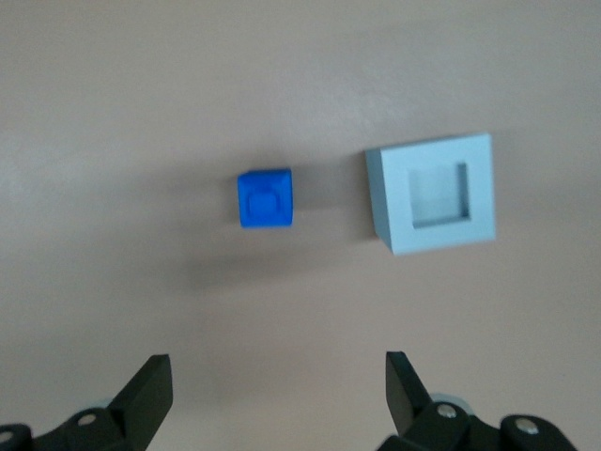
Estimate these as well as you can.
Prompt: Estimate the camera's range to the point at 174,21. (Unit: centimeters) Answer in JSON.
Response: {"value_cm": 34.4}

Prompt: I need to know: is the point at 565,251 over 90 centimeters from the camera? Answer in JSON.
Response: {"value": false}

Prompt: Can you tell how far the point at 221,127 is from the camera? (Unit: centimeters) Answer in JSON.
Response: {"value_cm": 36.5}

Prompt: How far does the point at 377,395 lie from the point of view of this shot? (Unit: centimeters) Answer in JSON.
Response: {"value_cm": 42.4}

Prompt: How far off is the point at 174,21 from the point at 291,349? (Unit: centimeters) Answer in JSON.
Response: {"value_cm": 36.2}

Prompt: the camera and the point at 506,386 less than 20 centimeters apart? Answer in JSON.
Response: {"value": false}

